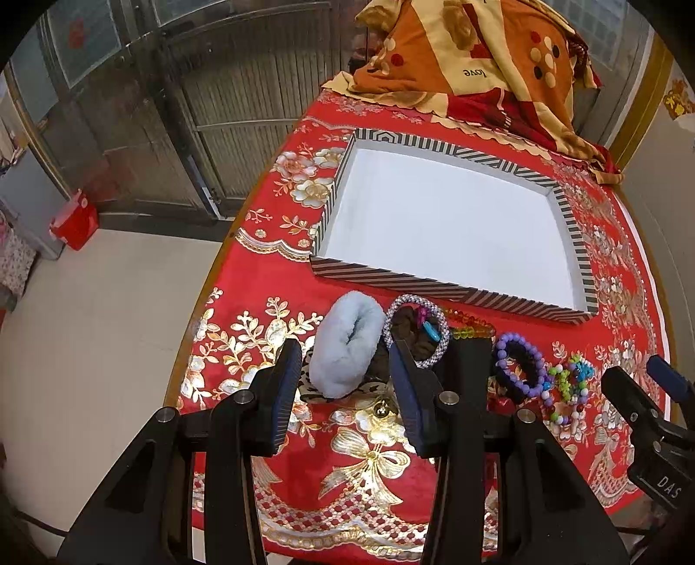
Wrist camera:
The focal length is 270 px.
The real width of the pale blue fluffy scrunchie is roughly 4.2 cm.
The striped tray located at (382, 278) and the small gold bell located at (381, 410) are 11.4 cm apart.
